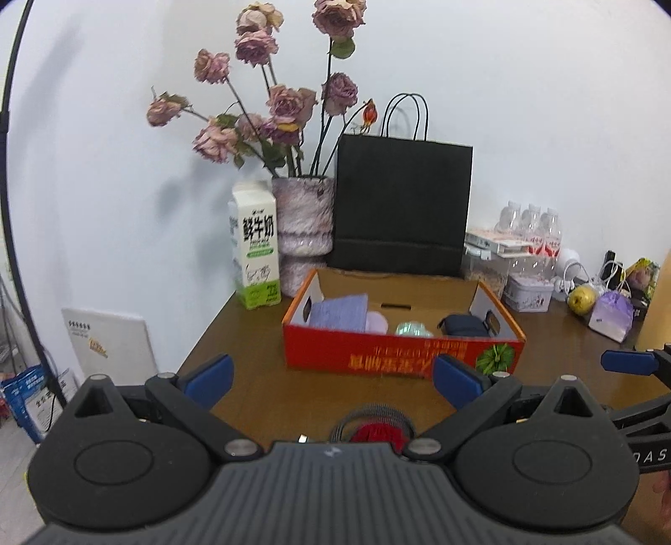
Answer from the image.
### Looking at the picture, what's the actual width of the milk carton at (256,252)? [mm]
Around 76 mm across.

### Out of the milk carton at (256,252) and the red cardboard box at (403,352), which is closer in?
Closer: the red cardboard box

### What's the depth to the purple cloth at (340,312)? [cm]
About 47.0 cm.

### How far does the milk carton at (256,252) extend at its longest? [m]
My estimate is 0.233 m.

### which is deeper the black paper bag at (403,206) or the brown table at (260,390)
The black paper bag, I'd say.

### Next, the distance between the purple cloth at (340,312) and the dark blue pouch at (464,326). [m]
Around 0.201 m, point to point.

